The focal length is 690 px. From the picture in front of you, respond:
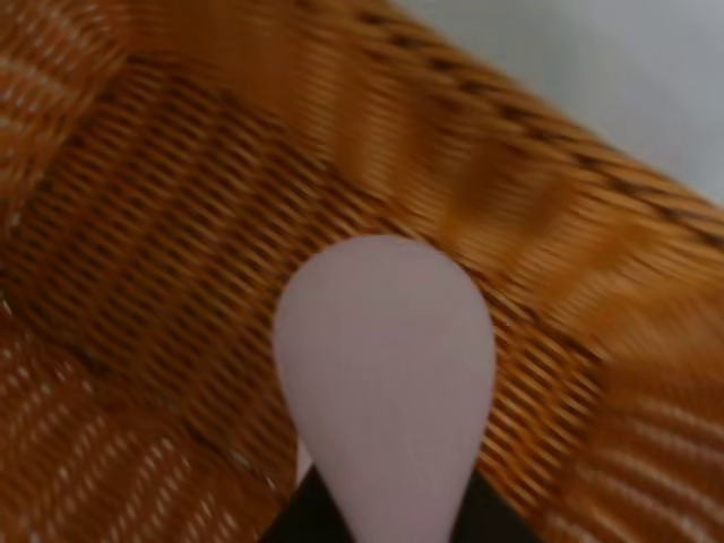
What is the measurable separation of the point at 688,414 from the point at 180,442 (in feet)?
0.593

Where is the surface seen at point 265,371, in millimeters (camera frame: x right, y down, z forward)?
(-39, 38, 268)

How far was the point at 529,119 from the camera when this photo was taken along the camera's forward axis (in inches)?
7.41

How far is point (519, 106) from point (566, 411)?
0.135 meters

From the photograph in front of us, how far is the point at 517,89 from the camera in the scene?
0.613 feet

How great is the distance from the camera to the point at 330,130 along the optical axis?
0.247 metres

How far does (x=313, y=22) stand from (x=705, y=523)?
0.184 m

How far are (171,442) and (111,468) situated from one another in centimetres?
2.3

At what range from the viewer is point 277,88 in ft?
0.804

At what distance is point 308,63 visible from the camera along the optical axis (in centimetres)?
22.1

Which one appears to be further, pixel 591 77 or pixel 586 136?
pixel 591 77

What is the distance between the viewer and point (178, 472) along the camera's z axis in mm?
258

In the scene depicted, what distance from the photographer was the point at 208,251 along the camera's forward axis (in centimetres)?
26.8

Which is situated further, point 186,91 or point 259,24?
point 186,91

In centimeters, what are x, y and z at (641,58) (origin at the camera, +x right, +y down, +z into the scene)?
(10.6, -8.2, 26.7)

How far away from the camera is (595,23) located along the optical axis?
26.6cm

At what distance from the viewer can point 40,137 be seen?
10.24 inches

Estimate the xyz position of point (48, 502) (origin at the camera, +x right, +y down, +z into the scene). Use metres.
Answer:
(-0.105, 0.077, 0.232)

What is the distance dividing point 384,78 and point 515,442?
0.151 meters

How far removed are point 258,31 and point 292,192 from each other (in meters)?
0.066
